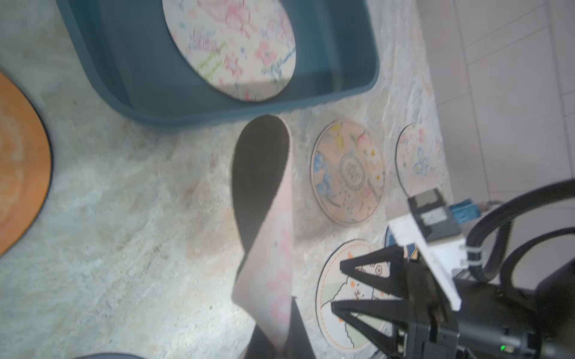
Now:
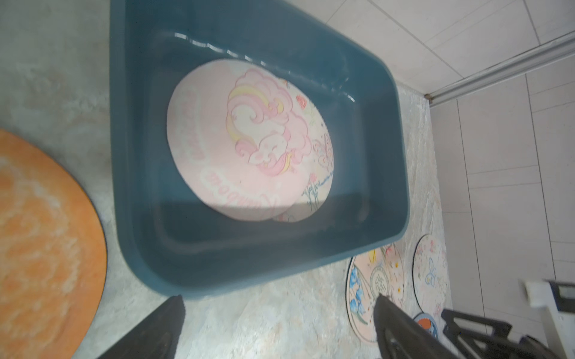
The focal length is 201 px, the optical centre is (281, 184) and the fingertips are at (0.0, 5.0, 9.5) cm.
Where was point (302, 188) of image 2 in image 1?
[263, 65]
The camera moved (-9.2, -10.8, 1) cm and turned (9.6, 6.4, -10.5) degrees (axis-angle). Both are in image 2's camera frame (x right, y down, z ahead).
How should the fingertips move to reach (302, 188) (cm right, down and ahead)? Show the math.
Same point in image 1: (263, 65)
Lens distortion: small, but non-square pixels can throw off triangulation
Depth by eye: about 26.5 cm
Right of the camera = (x - centre x) * depth / focal length = (302 - 281) * 26.5 / 201 = 2.8 cm
Down from the camera = (y - centre y) * depth / focal length = (188 - 184) * 26.5 / 201 = 0.5 cm
Offset = (right, down, depth) - fingertips = (2.8, 0.5, 26.5) - (0.0, 5.0, 9.5) = (2.8, -4.5, 17.0) cm
Between the fingers? no
